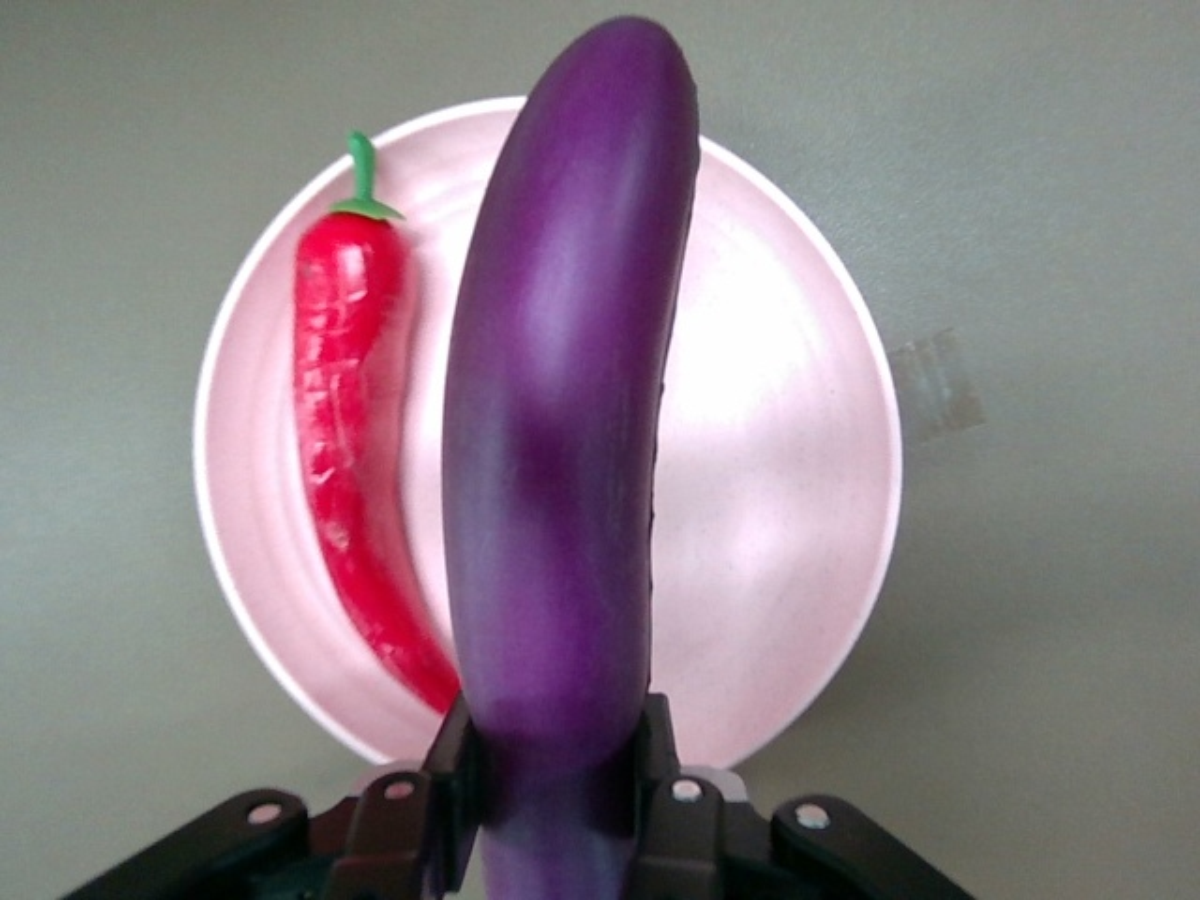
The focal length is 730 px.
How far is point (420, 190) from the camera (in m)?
0.202
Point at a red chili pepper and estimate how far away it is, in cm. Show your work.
Pixel: (357, 299)
Edge pixels: (337, 203), (390, 671)
Size in the image = sqrt((390 - 337)**2 + (671 - 203)**2) = 471 px
Real size ~ 12.9 cm
Distance from the camera = focal length * real size / size in the image = 730 * 12.9 / 471 = 20.0 cm
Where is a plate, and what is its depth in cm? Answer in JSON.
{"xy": [777, 477], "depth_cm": 20.7}
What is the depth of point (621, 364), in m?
0.100
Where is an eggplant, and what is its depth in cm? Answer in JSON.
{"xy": [565, 314], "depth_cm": 9.6}
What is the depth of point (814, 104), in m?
0.202
